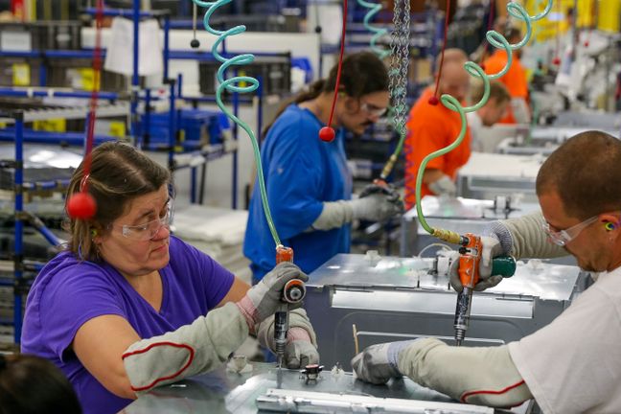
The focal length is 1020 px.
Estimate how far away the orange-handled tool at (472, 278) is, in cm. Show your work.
Opposite edges: (473, 234), (460, 345)
Real size across the line of sight ≈ 26.2 cm
Size in the image = √((473 − 460)² + (345 − 234)²) = 112 px
Depth = focal length × real size / size in the image = 1020 × 26.2 / 112 = 238.6 cm
